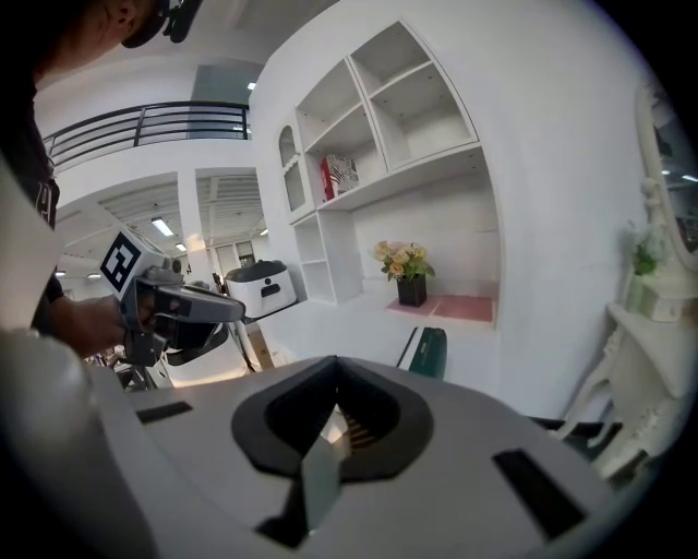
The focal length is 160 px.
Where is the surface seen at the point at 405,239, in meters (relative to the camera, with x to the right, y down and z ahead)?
(0.302, -0.190, 0.765)

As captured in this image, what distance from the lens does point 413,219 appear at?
70.7 centimetres

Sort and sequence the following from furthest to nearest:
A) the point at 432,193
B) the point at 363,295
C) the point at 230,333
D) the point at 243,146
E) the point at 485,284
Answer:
the point at 243,146 > the point at 230,333 > the point at 363,295 > the point at 432,193 > the point at 485,284

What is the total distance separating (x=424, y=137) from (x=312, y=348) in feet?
3.145

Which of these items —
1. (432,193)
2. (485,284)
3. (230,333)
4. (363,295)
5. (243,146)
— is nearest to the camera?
(485,284)

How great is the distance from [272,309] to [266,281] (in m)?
0.234

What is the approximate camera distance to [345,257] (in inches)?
35.85

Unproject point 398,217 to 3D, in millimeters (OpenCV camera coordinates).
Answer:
(270, -297, 755)

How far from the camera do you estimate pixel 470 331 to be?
0.406 meters

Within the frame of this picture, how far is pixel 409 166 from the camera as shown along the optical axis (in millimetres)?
425

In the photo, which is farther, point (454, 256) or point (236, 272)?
point (236, 272)

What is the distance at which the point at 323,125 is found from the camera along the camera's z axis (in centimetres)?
78.8

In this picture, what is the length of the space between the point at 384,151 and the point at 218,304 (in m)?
0.611

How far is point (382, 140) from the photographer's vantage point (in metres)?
0.451

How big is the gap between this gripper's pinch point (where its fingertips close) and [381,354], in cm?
38.7

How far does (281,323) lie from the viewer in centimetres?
79.6

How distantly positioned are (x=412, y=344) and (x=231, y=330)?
1.491m

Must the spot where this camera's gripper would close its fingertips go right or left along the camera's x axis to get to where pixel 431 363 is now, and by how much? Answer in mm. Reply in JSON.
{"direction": "right", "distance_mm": 165}

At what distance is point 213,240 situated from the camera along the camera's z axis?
4.003 metres

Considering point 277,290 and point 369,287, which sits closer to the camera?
point 369,287

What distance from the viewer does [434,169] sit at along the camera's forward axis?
1.469 ft

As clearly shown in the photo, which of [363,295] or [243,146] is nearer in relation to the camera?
[363,295]

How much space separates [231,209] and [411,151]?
3.863 m

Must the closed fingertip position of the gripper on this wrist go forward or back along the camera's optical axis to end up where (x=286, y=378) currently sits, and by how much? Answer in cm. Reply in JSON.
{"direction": "back", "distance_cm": 2.6}

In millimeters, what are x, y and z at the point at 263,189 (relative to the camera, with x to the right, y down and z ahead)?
(-948, -1064, 1720)

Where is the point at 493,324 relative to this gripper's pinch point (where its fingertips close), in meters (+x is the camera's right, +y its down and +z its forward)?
(0.465, 0.087, 0.285)

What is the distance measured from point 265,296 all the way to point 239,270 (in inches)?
12.74
